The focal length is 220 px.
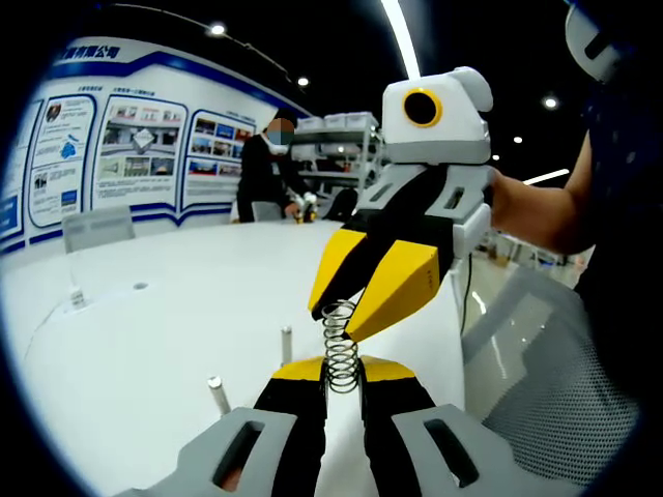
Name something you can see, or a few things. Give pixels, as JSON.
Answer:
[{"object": "small coil spring", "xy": [339, 351]}]

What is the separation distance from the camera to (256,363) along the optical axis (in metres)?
0.234

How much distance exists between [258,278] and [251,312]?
0.162 metres

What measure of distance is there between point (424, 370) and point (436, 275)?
23.1 centimetres

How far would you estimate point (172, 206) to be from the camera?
5.748ft

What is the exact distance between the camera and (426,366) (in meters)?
0.259

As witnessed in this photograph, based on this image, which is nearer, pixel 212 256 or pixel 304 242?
pixel 212 256

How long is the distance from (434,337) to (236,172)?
278.2 centimetres

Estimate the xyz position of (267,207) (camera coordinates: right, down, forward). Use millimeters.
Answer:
(-500, -335, 1491)

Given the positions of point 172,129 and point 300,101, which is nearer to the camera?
point 172,129

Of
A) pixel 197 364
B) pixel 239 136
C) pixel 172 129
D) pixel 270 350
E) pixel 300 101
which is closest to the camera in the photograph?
pixel 197 364

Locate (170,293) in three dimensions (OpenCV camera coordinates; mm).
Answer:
(-337, 79, 344)

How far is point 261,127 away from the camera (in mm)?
2517

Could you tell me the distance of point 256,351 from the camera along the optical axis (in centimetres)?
25.7

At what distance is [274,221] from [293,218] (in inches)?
7.86

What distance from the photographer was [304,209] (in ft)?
4.887

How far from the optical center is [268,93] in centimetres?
236.1

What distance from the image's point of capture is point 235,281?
460 millimetres
